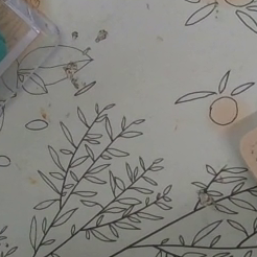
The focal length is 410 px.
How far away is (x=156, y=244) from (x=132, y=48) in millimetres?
58

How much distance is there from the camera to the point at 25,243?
0.12 meters

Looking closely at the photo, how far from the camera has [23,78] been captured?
5.27 inches

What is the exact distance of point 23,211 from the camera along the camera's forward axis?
0.13 metres

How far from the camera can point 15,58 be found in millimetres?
131

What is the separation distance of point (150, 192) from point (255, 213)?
2.9 cm

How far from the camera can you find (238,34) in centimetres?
11.9

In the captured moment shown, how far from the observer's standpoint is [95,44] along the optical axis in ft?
0.43

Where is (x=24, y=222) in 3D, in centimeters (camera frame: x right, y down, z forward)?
(-3.1, 2.8, 12.6)

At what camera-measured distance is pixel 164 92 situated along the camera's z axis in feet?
0.40

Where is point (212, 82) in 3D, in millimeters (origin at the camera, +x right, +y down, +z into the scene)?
(25, -14, 119)

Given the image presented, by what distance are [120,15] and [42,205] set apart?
0.06m

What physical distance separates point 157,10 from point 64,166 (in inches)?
2.22

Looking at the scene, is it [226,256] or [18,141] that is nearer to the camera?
[226,256]

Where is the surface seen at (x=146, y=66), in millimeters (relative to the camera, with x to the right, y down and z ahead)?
(6, -19, 125)

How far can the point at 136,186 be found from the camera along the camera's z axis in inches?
4.70

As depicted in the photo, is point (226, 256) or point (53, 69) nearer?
point (226, 256)

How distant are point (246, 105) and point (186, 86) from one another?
18 mm

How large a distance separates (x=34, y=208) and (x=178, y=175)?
0.144ft

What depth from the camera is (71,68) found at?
131mm
